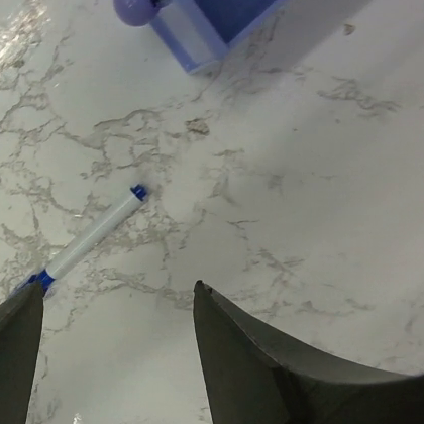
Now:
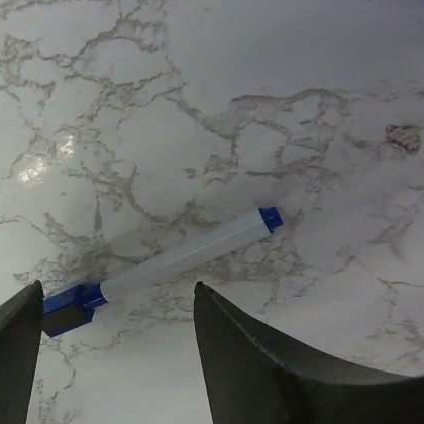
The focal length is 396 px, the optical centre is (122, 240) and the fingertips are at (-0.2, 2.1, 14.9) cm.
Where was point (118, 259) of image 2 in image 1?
[56, 248]
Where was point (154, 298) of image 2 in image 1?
[87, 274]
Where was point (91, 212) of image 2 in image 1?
[30, 216]
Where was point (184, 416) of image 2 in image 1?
[142, 384]
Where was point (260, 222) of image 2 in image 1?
[133, 196]
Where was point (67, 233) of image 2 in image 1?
[18, 236]
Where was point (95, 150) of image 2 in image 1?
[24, 174]
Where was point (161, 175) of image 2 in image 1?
[67, 181]
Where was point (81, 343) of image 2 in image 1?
[46, 328]
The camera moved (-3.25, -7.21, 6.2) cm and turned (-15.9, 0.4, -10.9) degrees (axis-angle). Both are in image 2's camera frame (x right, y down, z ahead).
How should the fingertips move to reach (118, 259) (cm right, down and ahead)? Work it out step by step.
Match in image 1: (56, 248)
Lens distortion: small
With the camera's turn undone = (56, 248) rotated by (15.9, -0.4, 10.9) degrees = (61, 123)
Disparity in y = 123 − 259 = -136 px
Pixels from centre = 123 − 240 = -117 px
Depth = (focal length × move down − pixels from centre × move ahead) ÷ disparity = (396 × (-7.21) − (-117) × 6.2) ÷ (-136) = (-2855.16 − (-725.4)) ÷ (-136) = -2129.76 ÷ (-136) = 15.7 cm
Right of the camera = (x − centre x) × depth ÷ focal length = (118 − 122) × 15.7 ÷ 396 = -0.2 cm
Down from the camera = (y − centre y) × depth ÷ focal length = (259 − 240) × 15.7 ÷ 396 = 0.8 cm
Offset = (right, down, depth) − fingertips = (-0.2, 0.8, 15.7) − (-0.2, 2.1, 14.9) = (0.0, -1.3, 0.8) cm
Is that point where the fingertips would close? no
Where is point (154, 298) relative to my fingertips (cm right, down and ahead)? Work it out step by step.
Match in image 1: (87, 274)
Lens distortion: small
With the camera's turn undone = (87, 274) rotated by (15.9, -0.4, 10.9) degrees = (88, 156)
Disparity in y = 156 − 298 = -142 px
Pixels from centre = 156 − 240 = -84 px
Depth = (focal length × move down − pixels from centre × move ahead) ÷ disparity = (396 × (-7.21) − (-84) × 6.2) ÷ (-142) = (-2855.16 − (-520.8)) ÷ (-142) = -2334.36 ÷ (-142) = 16.4 cm
Right of the camera = (x − centre x) × depth ÷ focal length = (154 − 122) × 16.4 ÷ 396 = 1.3 cm
Down from the camera = (y − centre y) × depth ÷ focal length = (298 − 240) × 16.4 ÷ 396 = 2.4 cm
Offset = (right, down, depth) − fingertips = (1.3, 2.4, 16.4) − (-0.2, 2.1, 14.9) = (1.5, 0.3, 1.5) cm
Is that point where the fingertips would close? maybe
